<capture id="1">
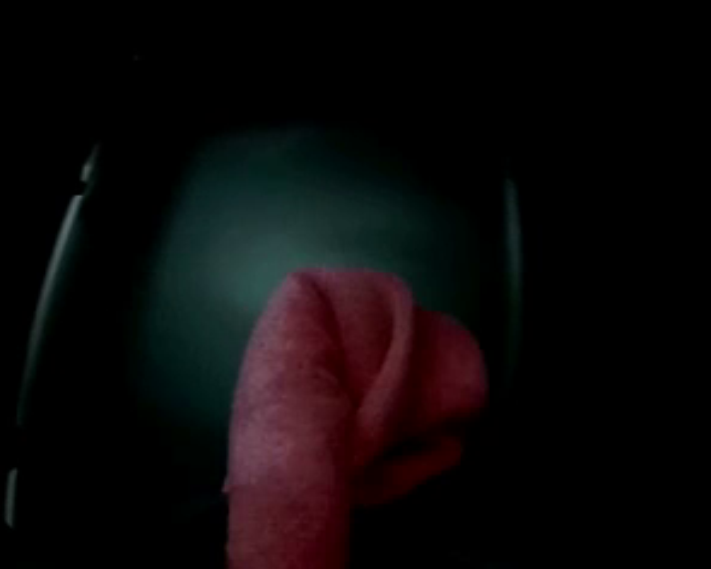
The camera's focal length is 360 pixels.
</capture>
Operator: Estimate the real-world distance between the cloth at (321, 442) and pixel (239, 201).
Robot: approx 0.161 m
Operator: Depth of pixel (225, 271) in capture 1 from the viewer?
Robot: The camera is 0.185 m from pixel (225, 271) in capture 1.
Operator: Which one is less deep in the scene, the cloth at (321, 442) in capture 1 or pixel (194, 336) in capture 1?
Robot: The closer one is the cloth at (321, 442) in capture 1.
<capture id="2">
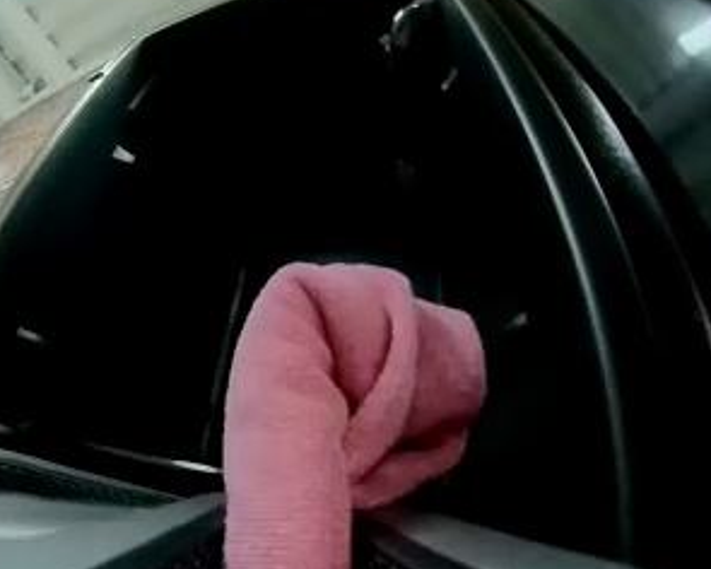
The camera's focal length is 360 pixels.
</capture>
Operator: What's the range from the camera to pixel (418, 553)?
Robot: It's 0.067 m away.
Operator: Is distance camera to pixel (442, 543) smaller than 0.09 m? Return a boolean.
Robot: True
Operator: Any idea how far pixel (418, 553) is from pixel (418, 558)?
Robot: Roughly 0.001 m.
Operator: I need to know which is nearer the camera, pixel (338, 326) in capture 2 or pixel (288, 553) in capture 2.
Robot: Pixel (288, 553) in capture 2 sits closer.
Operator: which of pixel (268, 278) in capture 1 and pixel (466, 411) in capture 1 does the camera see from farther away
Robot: Pixel (268, 278) in capture 1 is the farther one.
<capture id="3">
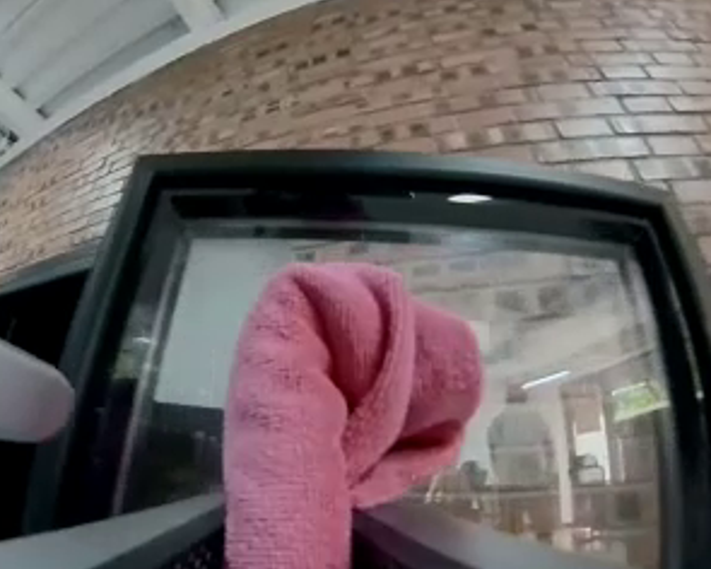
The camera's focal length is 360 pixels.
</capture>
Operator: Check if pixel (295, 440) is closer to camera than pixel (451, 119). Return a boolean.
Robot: True
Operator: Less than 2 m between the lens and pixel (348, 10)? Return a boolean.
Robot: True
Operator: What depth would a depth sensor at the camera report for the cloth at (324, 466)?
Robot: It's roughly 0.078 m from the lens.
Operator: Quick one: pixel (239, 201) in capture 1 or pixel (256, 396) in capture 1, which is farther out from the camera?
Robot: Farther: pixel (239, 201) in capture 1
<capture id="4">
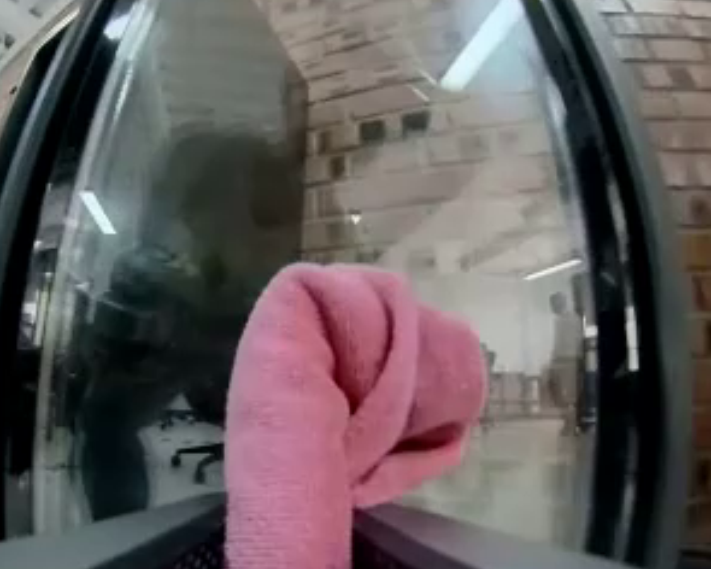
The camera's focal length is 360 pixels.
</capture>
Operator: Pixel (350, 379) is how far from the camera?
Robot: 0.100 m, roughly.
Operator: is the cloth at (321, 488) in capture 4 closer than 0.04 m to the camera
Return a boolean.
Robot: False
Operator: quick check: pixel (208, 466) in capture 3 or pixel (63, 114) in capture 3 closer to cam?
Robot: Pixel (208, 466) in capture 3 is closer.
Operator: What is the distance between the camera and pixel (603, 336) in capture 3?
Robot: I'd say 0.205 m.
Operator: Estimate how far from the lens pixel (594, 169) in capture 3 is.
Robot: I'd estimate 0.625 m.
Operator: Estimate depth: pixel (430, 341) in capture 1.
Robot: Close to 0.102 m.
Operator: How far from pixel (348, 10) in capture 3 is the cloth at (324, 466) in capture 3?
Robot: Just about 1.459 m.
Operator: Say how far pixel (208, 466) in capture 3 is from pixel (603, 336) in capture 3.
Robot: Estimated: 0.235 m.
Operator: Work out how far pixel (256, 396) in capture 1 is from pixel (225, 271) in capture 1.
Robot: It's about 0.124 m.
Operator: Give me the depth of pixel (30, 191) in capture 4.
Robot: It's roughly 0.163 m from the lens.
